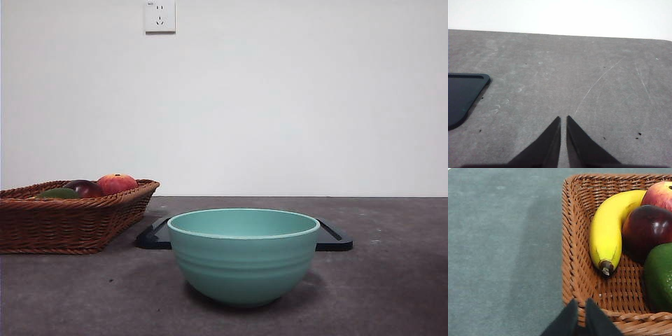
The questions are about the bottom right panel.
How far forward until the jaws are level with the dark maroon round fruit at (x=651, y=227)? [inches] Number only.
7.0
How far forward until the jaws are level with the yellow banana at (x=609, y=226)? [inches] Number only.
7.8
How far forward until the jaws are level with the brown wicker basket at (x=583, y=276)? [inches] Number only.
4.5
